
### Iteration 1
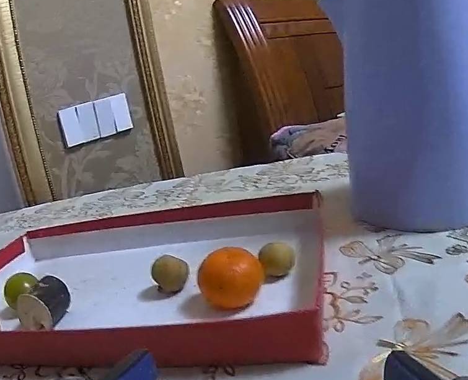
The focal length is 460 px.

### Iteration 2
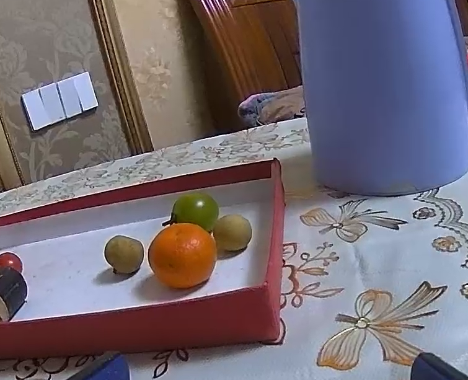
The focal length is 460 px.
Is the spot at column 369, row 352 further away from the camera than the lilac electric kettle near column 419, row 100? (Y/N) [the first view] N
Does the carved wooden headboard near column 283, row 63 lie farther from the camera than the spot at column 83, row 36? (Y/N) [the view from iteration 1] Y
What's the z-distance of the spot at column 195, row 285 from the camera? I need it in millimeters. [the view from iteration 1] 354 millimetres
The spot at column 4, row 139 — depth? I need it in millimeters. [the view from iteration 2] 957 millimetres
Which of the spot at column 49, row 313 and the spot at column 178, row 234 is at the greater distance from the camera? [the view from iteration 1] the spot at column 178, row 234
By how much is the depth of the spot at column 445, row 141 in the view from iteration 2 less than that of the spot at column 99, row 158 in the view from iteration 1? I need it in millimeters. 748 millimetres
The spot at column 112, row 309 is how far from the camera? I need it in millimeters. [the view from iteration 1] 345 millimetres
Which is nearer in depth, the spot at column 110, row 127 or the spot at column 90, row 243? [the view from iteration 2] the spot at column 90, row 243
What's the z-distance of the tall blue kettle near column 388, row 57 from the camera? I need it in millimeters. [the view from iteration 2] 338 millimetres
